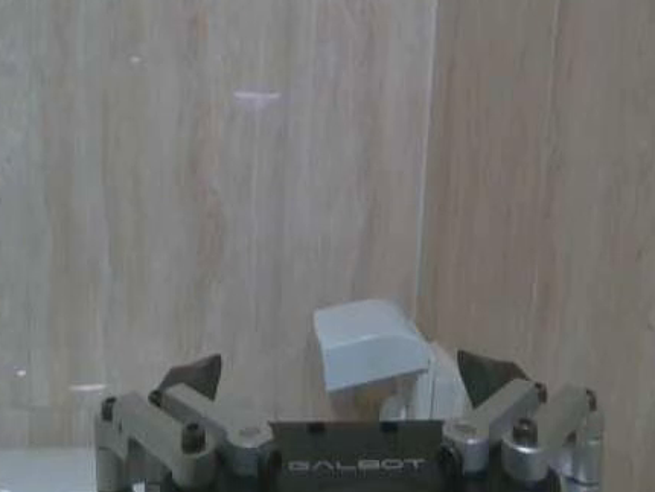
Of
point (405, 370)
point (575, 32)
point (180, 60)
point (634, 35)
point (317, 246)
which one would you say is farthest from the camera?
point (317, 246)

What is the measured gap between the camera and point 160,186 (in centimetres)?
59.2

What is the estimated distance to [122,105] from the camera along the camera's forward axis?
22.48 inches

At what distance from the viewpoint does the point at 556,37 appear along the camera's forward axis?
1.422 feet

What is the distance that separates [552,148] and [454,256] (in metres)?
0.182

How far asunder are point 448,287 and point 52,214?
0.480 m

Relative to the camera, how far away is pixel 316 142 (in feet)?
2.065

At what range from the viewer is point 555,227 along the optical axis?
1.396 ft

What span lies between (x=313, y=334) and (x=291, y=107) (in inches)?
8.82

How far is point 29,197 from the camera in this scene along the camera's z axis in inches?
22.22

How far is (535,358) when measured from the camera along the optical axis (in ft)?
1.453

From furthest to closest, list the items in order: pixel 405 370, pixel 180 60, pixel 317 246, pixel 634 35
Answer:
pixel 317 246 → pixel 180 60 → pixel 405 370 → pixel 634 35

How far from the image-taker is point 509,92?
1.635 feet

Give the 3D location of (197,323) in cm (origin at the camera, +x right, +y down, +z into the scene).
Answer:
(-16.5, 7.3, 62.2)

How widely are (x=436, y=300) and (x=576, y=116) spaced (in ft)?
0.896

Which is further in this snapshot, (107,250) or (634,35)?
(107,250)

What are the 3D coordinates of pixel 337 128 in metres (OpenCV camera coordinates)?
(0.013, -0.116, 0.636)

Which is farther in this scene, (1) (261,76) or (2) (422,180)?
(2) (422,180)

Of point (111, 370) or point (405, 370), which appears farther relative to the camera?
point (111, 370)

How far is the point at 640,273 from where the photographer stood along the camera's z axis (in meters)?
0.339

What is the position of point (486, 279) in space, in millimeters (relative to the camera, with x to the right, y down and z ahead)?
(170, 26, 526)

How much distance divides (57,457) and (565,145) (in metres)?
0.569
